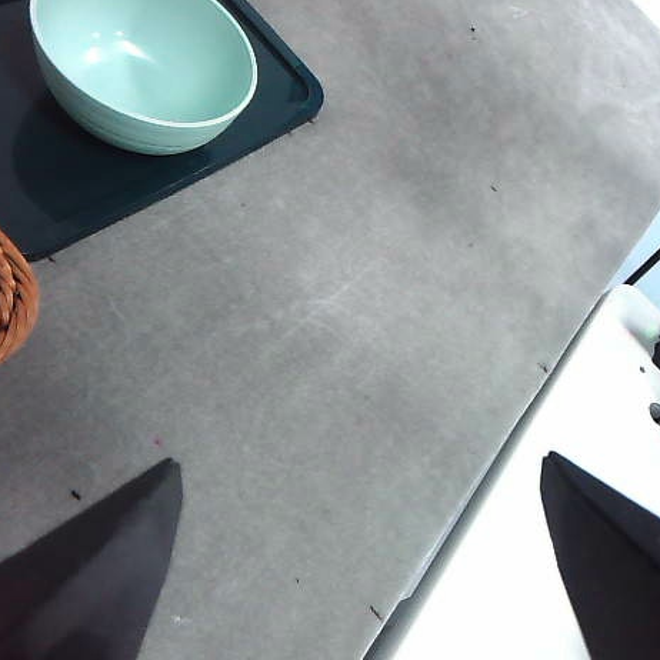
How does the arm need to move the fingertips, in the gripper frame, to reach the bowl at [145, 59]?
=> 140 millimetres left, 80 millimetres up and 340 millimetres forward to get there.
